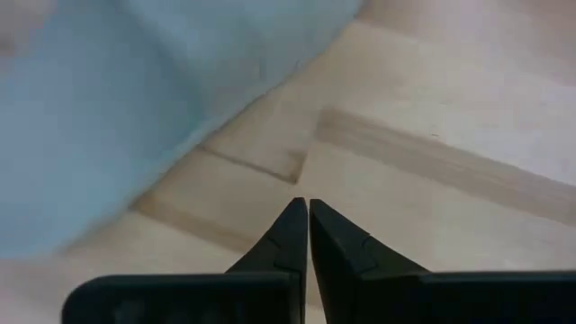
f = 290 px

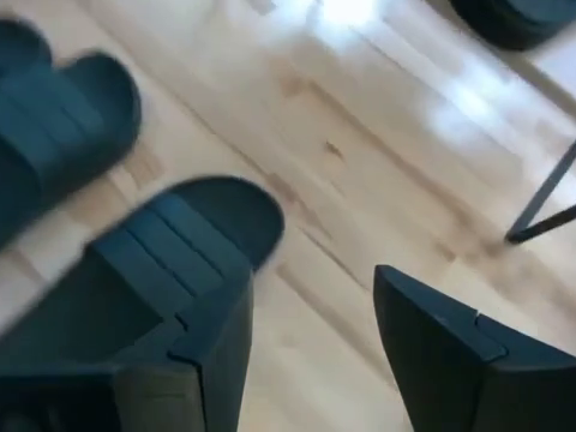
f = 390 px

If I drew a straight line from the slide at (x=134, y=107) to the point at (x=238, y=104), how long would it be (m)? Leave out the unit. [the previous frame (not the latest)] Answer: 0.057
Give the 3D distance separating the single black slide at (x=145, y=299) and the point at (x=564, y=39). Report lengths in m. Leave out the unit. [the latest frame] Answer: 0.344
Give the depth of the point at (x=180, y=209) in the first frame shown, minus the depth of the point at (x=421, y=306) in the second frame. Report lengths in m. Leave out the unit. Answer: 0.078
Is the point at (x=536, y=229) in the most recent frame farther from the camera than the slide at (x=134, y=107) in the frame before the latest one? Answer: yes
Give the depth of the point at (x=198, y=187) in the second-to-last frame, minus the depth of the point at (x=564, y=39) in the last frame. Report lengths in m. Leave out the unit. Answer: -0.119
